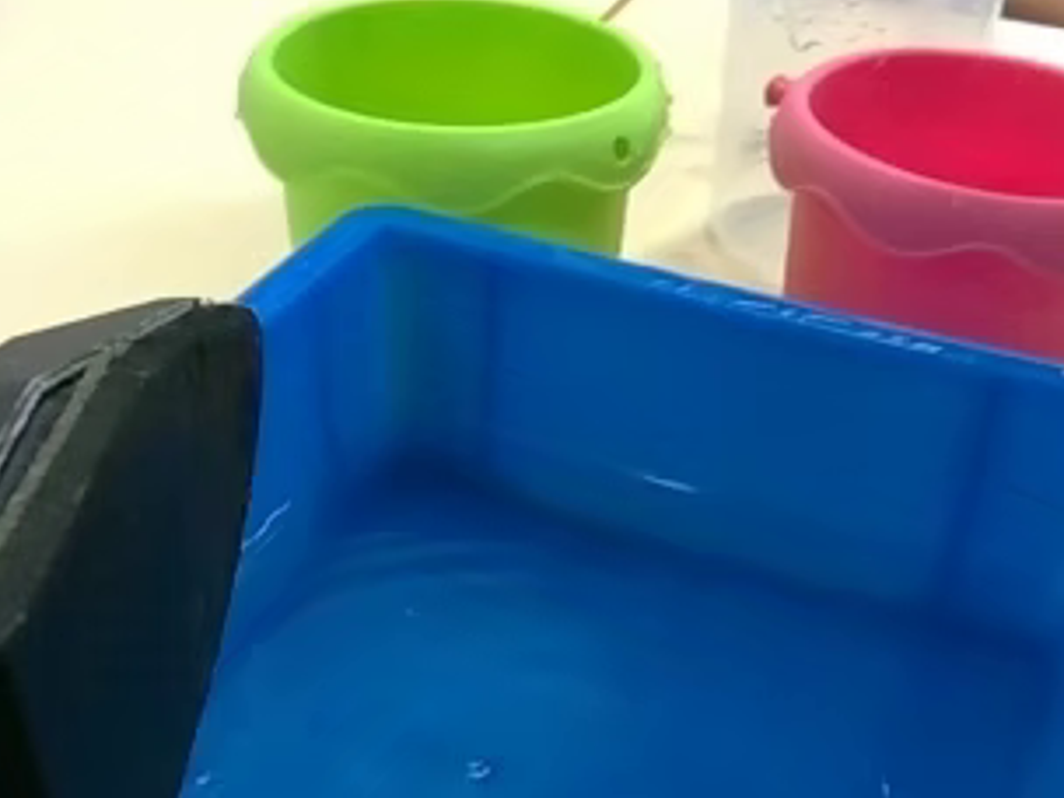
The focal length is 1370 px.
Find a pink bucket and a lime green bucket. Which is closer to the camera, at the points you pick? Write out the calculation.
Pink bucket: pixel (1037, 159), depth ~ 40.0 cm
Lime green bucket: pixel (498, 141), depth ~ 33.8 cm
Comparison: 33.8 < 40.0
Closer: lime green bucket
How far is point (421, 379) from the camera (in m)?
0.329
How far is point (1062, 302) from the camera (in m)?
0.323
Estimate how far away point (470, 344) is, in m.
0.320
